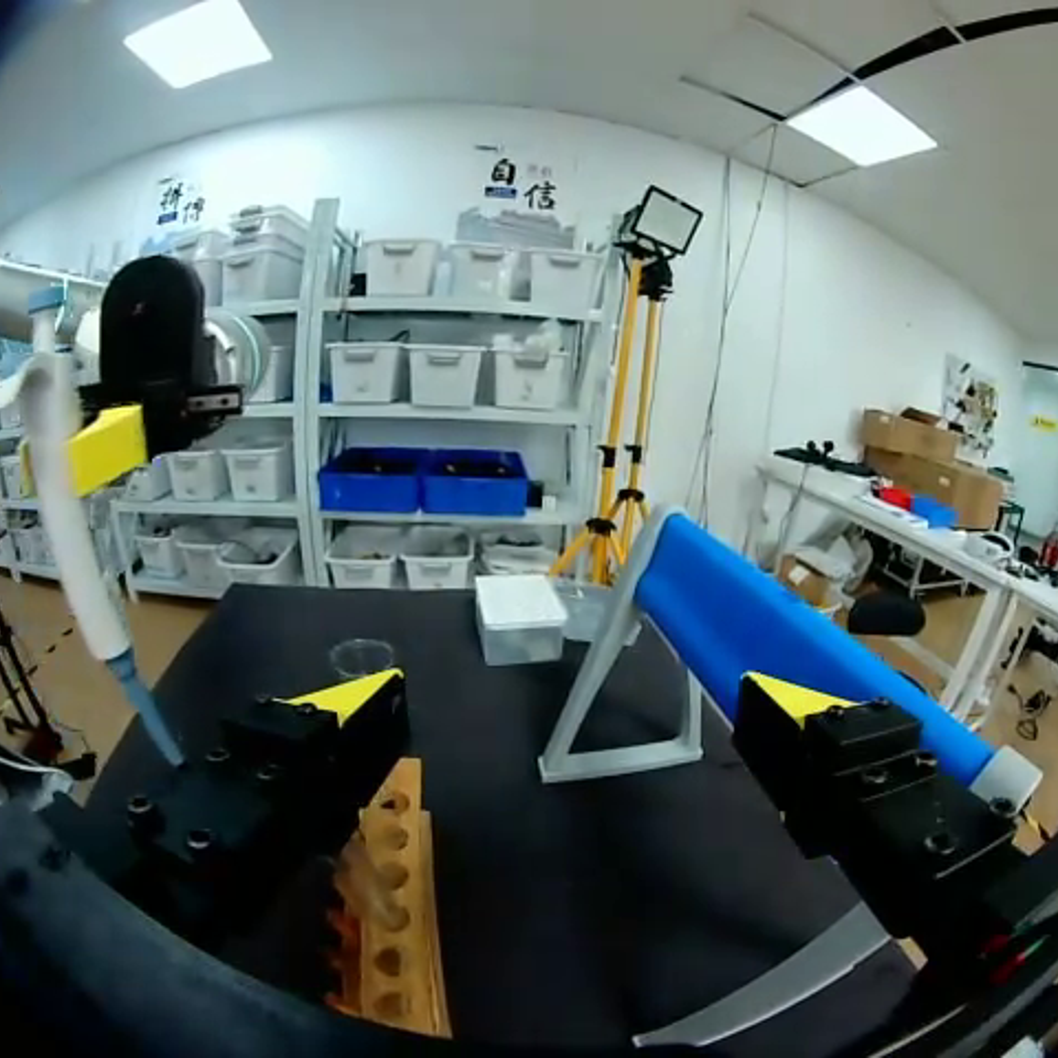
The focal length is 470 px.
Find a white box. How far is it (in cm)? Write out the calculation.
Position in the image: (519, 620)
Edges: (476, 623), (566, 614)
Apparent span = sqrt((566 - 476)^2 + (623 - 614)^2) = 90 px
True span ≈ 11.3 cm
Depth = focal length * true span / apparent span = 470 * 11.3 / 90 = 59.0 cm
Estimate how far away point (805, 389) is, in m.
2.648
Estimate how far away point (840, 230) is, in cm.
236.8
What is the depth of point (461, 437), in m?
2.262
